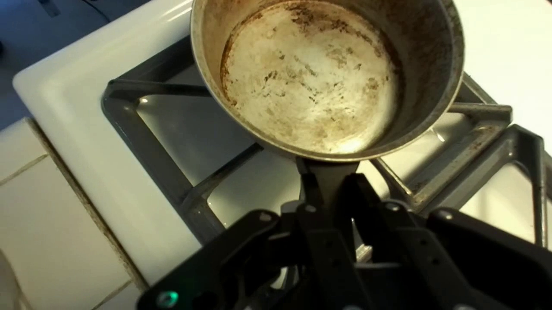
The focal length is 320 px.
depth reading for the worn metal pot at pixel [310, 86] (millimetres): 202
the worn metal pot at pixel [310, 86]–pixel [221, 127] distance (millimetres): 95
pixel [102, 73] distance from lens (millimetres): 254
nearer the camera, pixel [484, 224] or pixel [221, 127]: pixel [484, 224]
camera-to-pixel [246, 52] distance (millimetres): 201
lens-to-pixel [358, 137] distance (millimetres): 194
